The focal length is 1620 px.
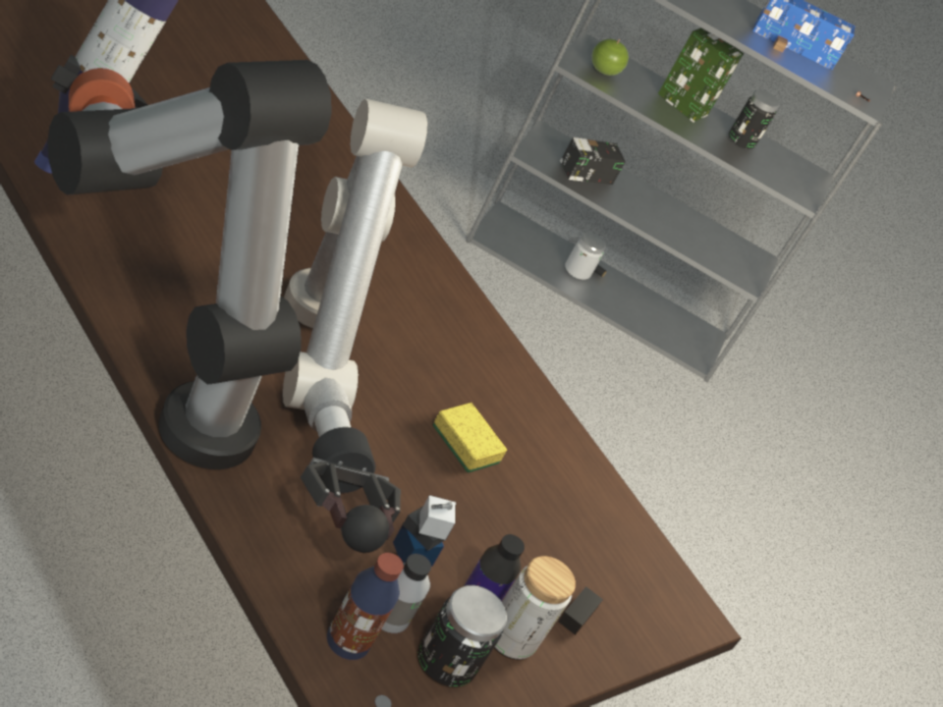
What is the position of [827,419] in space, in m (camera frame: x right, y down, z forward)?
(0.811, 0.151, 3.679)

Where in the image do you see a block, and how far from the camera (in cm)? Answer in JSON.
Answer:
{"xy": [581, 611], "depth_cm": 204.1}

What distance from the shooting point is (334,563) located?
1.978 meters

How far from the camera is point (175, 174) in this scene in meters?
2.382

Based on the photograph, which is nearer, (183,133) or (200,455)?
(183,133)

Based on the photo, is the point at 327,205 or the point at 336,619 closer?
the point at 336,619

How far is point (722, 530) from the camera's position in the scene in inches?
129.40

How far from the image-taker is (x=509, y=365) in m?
2.357

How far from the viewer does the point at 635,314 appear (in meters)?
3.667

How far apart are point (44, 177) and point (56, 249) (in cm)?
14.8

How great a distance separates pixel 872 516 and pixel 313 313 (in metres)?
1.713

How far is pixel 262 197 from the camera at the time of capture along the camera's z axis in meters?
1.824

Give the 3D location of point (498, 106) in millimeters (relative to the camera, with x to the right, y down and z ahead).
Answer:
(68, -625, 4089)

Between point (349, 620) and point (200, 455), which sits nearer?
point (349, 620)

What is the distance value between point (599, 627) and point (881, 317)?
2219 mm

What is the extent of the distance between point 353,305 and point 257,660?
0.821 metres

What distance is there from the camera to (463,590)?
187.8 cm

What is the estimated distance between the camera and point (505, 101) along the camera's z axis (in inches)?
162.08
